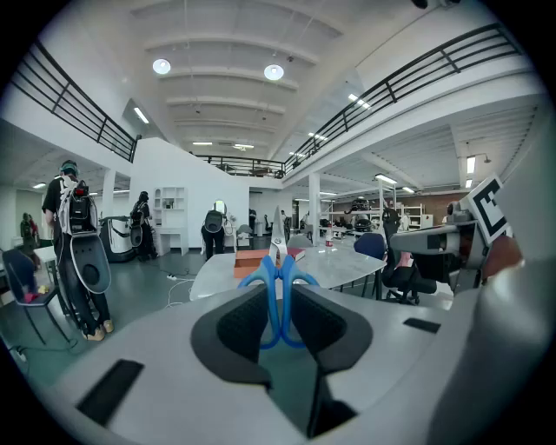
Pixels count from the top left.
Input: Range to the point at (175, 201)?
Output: Around 3.24 meters.
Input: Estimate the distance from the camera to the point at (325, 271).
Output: Roughly 0.68 meters from the viewpoint.
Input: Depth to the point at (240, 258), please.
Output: I'd estimate 0.74 meters.
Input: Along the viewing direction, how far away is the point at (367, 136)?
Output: The camera is 1.98 meters from the point at (367, 136).
